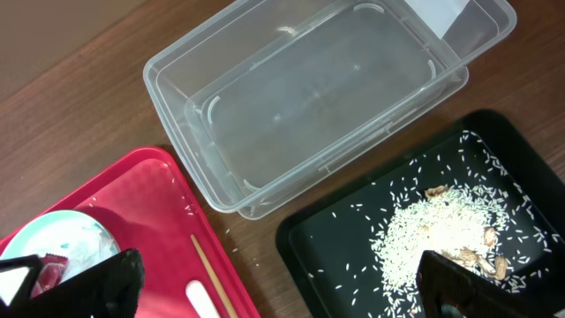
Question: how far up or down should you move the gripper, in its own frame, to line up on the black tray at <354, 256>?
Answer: down 160 millimetres

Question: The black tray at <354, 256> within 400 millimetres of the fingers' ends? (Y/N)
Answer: Y

